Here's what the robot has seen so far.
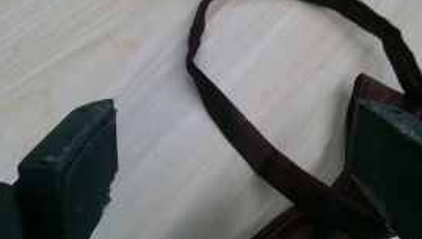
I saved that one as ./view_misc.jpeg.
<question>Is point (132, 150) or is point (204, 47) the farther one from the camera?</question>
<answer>Point (204, 47)</answer>
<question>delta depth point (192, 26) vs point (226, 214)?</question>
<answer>1.5 inches</answer>
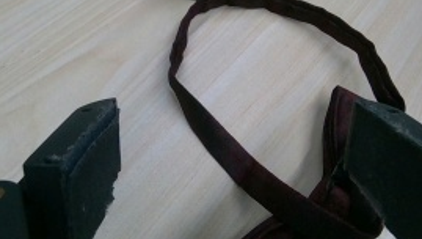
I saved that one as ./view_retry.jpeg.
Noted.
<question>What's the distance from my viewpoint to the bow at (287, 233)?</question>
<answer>5.8 inches</answer>
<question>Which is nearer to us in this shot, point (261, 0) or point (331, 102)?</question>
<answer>Point (331, 102)</answer>
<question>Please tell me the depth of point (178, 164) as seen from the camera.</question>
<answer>6.6 inches</answer>
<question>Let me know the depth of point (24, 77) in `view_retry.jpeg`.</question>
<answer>7.2 inches</answer>
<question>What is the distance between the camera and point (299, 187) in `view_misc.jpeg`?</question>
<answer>5.6 inches</answer>
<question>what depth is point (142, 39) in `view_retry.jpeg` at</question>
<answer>8.0 inches</answer>
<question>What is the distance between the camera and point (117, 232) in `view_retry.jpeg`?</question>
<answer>6.0 inches</answer>
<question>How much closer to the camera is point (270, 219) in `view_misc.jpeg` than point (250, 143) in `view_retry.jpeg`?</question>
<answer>0.9 inches</answer>
